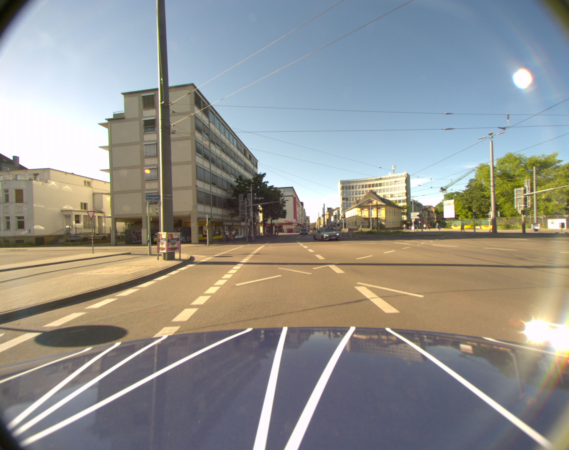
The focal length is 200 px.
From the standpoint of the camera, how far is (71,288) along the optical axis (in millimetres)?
5306

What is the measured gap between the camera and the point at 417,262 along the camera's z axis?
8754 millimetres

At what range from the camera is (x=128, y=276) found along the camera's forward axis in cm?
641

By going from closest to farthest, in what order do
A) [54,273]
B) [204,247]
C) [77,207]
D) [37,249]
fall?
[54,273] → [204,247] → [37,249] → [77,207]

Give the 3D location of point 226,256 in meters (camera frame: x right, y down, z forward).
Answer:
(-3.64, 1.76, 12.22)

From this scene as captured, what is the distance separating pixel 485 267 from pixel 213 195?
92.0ft

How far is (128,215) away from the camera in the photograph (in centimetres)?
2572

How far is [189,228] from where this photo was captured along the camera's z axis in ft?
92.4

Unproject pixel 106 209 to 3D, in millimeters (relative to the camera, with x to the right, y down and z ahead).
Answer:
(-32699, -3160, 36452)

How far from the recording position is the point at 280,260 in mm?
9885

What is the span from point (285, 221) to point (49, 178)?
5337cm

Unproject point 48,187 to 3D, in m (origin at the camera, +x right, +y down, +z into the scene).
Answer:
(-34.91, -5.86, 29.45)

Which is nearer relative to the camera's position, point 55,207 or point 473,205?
point 55,207

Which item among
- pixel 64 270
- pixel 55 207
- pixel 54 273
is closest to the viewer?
pixel 54 273

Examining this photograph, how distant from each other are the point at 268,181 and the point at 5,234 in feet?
122

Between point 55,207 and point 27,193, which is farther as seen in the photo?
point 55,207

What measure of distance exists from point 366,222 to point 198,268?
72.8m

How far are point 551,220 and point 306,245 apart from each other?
52772 millimetres

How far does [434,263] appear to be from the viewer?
8533mm

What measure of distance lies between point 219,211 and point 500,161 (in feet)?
277

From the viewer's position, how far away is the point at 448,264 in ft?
26.7

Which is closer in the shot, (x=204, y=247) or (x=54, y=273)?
(x=54, y=273)

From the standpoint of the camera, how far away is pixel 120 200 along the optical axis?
25.9 metres
